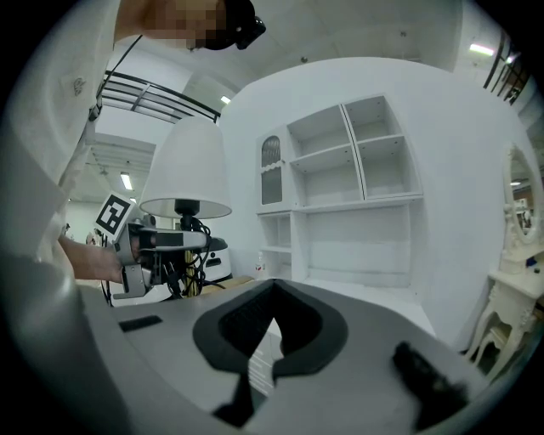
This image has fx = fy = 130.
viewer distance to the surface at (229,221): 160 centimetres
direct distance the surface at (334,222)–the surface at (319,300): 88 centimetres
camera-nearest of the surface at (233,266) and the lamp at (185,174): the lamp at (185,174)
